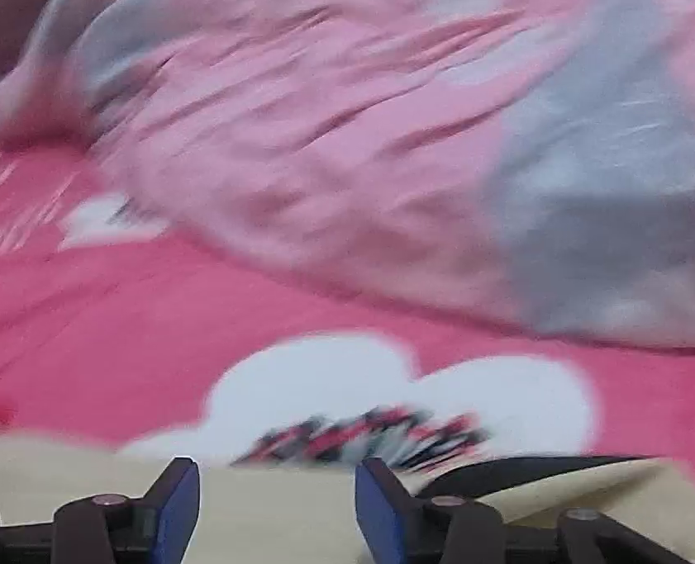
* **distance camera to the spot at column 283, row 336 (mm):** 302
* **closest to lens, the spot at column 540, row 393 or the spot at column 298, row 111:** spot at column 540, row 393
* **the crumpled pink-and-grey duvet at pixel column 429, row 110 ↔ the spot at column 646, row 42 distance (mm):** 136
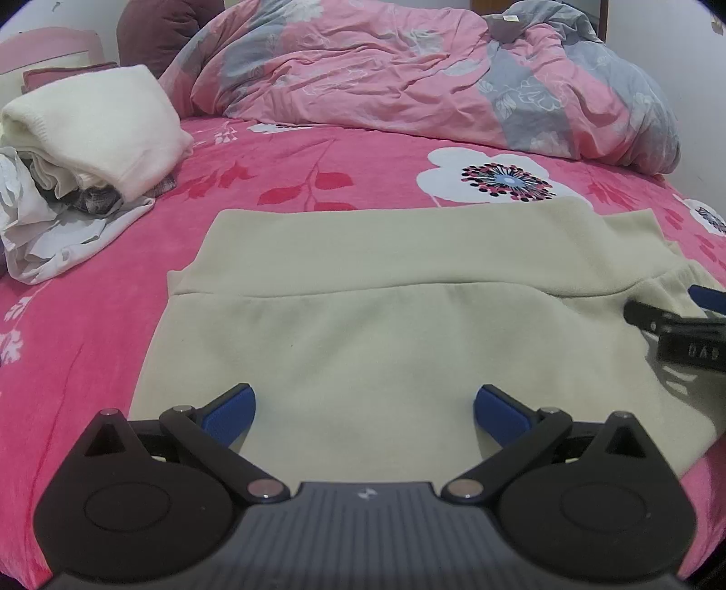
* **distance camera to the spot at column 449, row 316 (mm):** 166
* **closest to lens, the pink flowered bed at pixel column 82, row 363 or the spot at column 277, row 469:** spot at column 277, row 469
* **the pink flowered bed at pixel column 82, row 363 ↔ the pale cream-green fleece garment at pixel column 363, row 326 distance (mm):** 184
